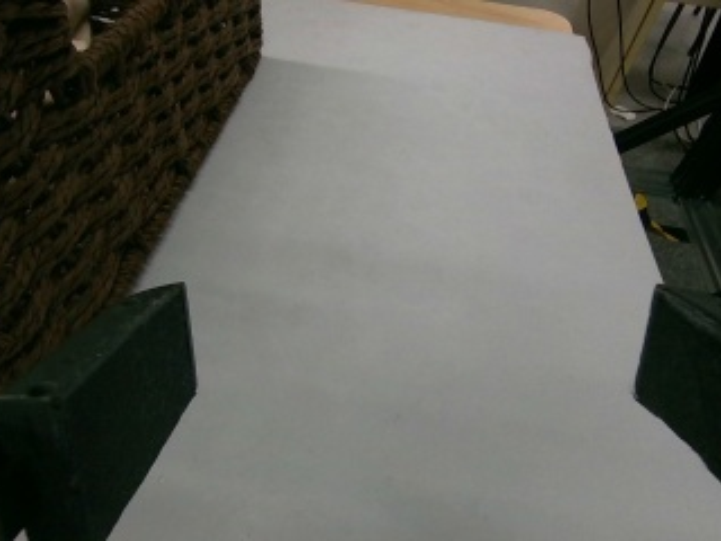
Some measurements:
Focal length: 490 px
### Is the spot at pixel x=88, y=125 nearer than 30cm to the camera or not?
Yes.

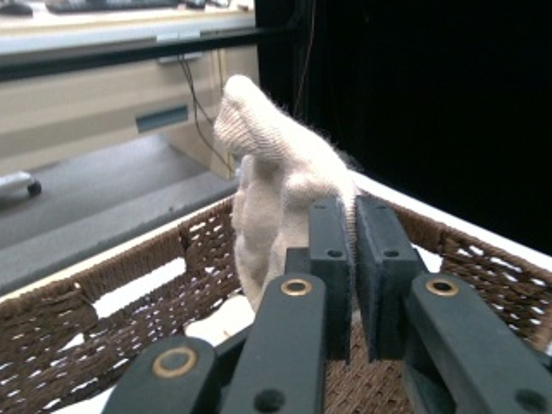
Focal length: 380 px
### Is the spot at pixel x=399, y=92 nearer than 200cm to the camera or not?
Yes.

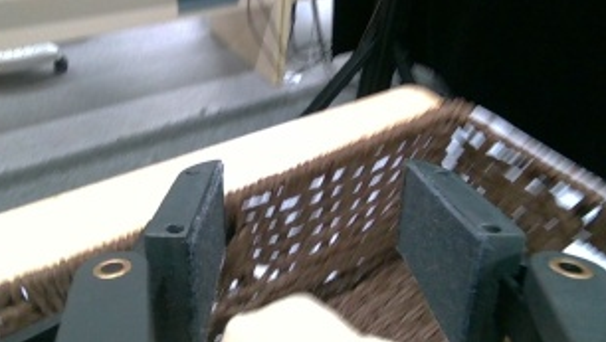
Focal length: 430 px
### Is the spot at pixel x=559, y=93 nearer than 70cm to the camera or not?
No.

